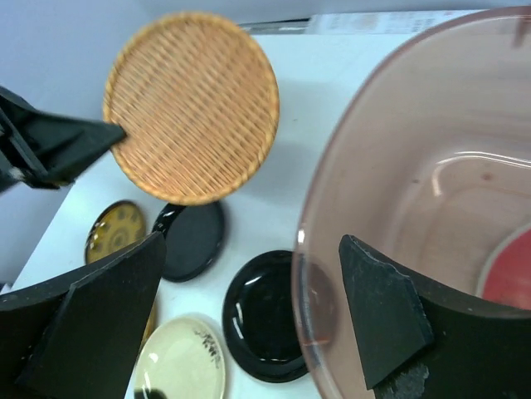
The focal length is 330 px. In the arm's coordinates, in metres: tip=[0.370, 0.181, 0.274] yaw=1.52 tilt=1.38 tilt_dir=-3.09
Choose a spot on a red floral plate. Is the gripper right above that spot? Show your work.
Red floral plate: at (508, 283)
Where the gripper would land: (337, 293)
Offset right in the picture ≈ 0.125 m
Offset up in the picture ≈ 0.013 m
Picture right, in the arm's axes = (cos(yaw), sin(yaw)) = (cos(1.52), sin(1.52)) = (0.051, 0.999)
Picture up, in the arm's axes = (-sin(yaw), cos(yaw)) = (-0.999, 0.051)
Move = offset right × picture right + offset up × picture up = 0.125 × (0.051, 0.999) + 0.013 × (-0.999, 0.051) = (-0.007, 0.126) m
Target = tip + move = (0.370, 0.181) + (-0.007, 0.126) = (0.363, 0.307) m
Length of the move = √((-0.007)² + 0.126²) = 0.126 m
Lined up (within 0.02 m)? 0.126 ≥ 0.02, so no
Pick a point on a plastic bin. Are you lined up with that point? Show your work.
Plastic bin: at (390, 125)
Where the gripper would land: (337, 293)
Offset right in the picture ≈ 0.062 m
Offset up in the picture ≈ 0.155 m
Picture right, in the arm's axes = (cos(yaw), sin(yaw)) = (cos(1.52), sin(1.52)) = (0.051, 0.999)
Picture up, in the arm's axes = (-sin(yaw), cos(yaw)) = (-0.999, 0.051)
Move = offset right × picture right + offset up × picture up = 0.062 × (0.051, 0.999) + 0.155 × (-0.999, 0.051) = (-0.152, 0.070) m
Target = tip + move = (0.370, 0.181) + (-0.152, 0.070) = (0.218, 0.251) m
Length of the move = √((-0.152)² + 0.070²) = 0.167 m
Lined up (within 0.02 m)? 0.167 ≥ 0.02, so no
